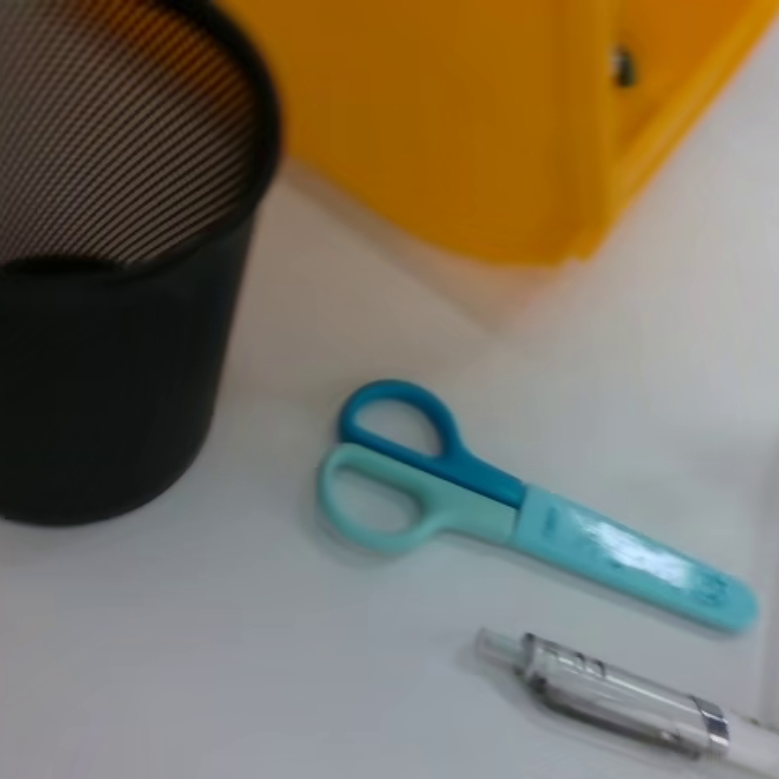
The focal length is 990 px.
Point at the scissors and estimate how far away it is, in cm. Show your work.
Location: (466, 495)
Endpoints: (336, 447), (753, 597)
Size in pixels = √((753 − 336)² + (597 − 447)²) = 443 px
Physical size ≈ 11.7 cm
Distance = focal length × physical size ÷ size in pixels = 990 × 11.7 ÷ 443 = 26.1 cm
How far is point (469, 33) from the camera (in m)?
0.23
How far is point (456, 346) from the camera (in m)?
0.30
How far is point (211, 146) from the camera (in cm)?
21.4
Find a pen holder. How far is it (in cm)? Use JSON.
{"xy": [51, 166], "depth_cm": 23.7}
